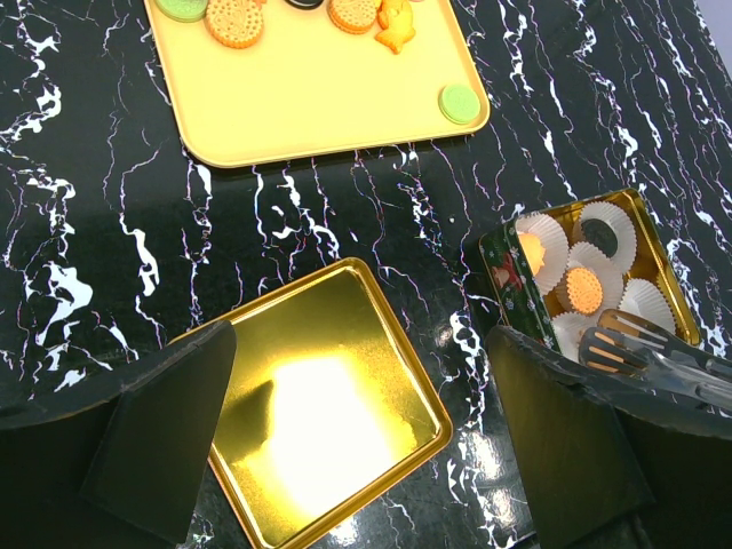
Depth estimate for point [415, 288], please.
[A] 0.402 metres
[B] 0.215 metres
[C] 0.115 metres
A
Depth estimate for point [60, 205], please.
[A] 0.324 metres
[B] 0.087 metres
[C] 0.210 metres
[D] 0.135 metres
A
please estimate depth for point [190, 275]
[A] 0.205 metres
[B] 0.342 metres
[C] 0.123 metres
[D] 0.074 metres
B
